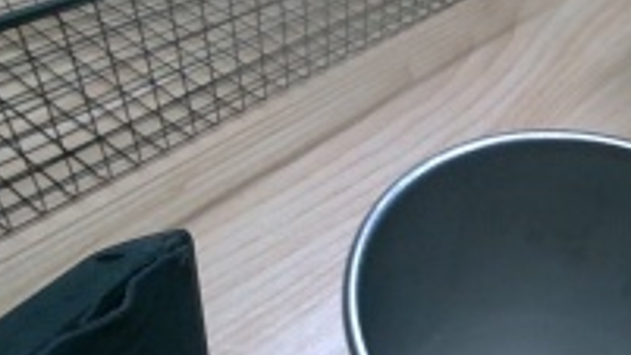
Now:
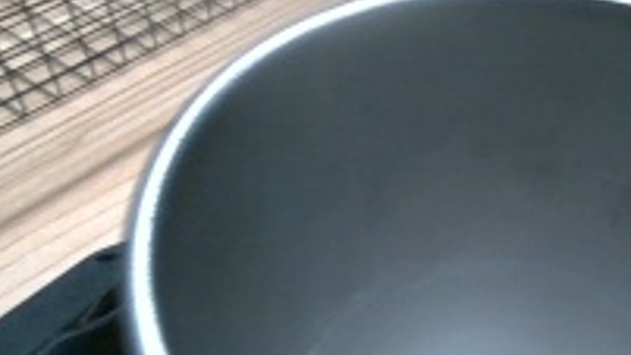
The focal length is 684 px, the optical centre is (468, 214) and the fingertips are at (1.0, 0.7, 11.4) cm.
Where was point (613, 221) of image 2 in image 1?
[624, 293]
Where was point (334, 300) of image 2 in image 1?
[419, 335]
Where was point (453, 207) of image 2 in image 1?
[505, 273]
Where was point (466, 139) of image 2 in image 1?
[522, 230]
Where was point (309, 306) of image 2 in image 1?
[405, 339]
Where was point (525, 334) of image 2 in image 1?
out of view
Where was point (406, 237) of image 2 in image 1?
[471, 292]
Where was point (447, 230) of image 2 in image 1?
[499, 289]
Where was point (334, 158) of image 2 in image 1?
[432, 240]
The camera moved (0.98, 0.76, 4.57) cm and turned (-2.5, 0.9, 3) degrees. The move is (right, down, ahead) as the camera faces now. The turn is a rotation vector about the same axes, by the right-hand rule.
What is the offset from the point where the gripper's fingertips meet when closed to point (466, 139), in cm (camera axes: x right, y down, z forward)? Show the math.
Match in image 1: (522, 230)
Lens distortion: small
Without the rotation = (522, 230) rotated by (2.5, -0.9, -3) degrees = (511, 198)
Shift in y = 198 - 139 = 59 px
Pixels from centre = 198 - 214 = -16 px
Depth = (focal length * move down - pixels from centre * move ahead) / shift = (684 * 0.76 - (-16) * 4.57) / 59 = (519.84 - (-73.12)) / 59 = 592.96 / 59 = 10.1 cm
Right of the camera = (x - centre x) * depth / focal length = (466 - 468) * 10.1 / 684 = 0.0 cm
Down from the camera = (y - centre y) * depth / focal length = (139 - 214) * 10.1 / 684 = -1.1 cm
Offset = (right, down, depth) - fingertips = (0.0, -1.1, 10.1) - (1.0, 0.7, 11.4) = (-1.0, -1.8, -1.3) cm
Would the fingertips close on that exact spot? no
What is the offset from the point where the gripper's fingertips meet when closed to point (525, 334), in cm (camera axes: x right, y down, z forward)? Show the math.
Match in image 1: out of view, so can't triangulate
Depth ≈ 12.9 cm
Right of the camera = (x - centre x) * depth / focal length = (525 - 468) * 12.9 / 684 = 1.1 cm
Down from the camera = (y - centre y) * depth / focal length = (334 - 214) * 12.9 / 684 = 2.3 cm
Offset = (right, down, depth) - fingertips = (1.1, 2.3, 12.9) - (1.0, 0.7, 11.4) = (0.1, 1.6, 1.5) cm
Would the fingertips close on that exact spot? no
